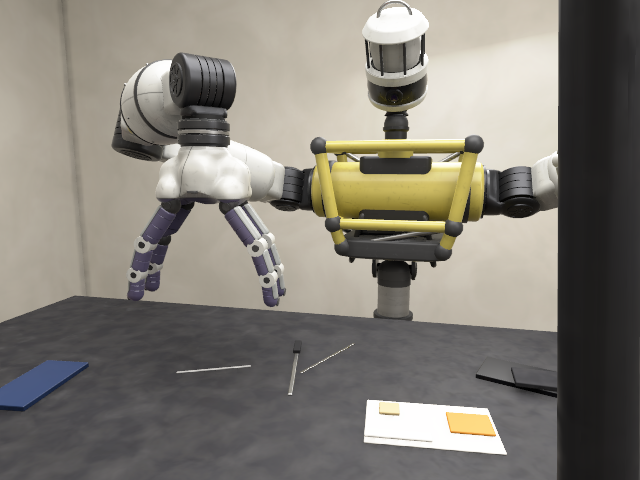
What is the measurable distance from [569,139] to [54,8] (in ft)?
10.950

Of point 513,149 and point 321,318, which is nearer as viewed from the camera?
point 321,318

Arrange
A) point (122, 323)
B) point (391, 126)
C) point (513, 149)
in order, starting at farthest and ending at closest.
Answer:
point (513, 149) > point (391, 126) > point (122, 323)

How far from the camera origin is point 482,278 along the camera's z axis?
2.468 meters

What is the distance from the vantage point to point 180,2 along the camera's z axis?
261.1 centimetres

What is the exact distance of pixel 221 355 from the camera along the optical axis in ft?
2.837

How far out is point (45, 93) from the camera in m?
2.689

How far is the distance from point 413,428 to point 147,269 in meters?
0.487

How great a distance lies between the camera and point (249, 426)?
0.628 meters

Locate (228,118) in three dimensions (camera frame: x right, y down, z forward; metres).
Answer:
(-0.542, -0.720, 2.654)

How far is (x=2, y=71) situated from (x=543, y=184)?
8.908 feet

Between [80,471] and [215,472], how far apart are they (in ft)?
0.529

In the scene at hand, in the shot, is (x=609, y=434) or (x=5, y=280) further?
(x=5, y=280)

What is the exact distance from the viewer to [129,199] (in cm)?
288.7

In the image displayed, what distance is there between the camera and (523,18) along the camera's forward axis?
2.230 metres

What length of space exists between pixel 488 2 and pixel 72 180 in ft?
8.776

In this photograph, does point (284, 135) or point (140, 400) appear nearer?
point (140, 400)

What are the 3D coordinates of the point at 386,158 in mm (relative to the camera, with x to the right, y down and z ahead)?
(195, -239, 1313)

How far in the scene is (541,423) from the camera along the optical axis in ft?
2.087

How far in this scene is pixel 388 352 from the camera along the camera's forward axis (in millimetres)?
880

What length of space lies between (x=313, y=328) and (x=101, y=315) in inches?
20.78

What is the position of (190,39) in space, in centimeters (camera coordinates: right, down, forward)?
(-76.1, -117.8, 263.1)

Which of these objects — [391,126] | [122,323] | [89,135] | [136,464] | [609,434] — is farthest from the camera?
[89,135]
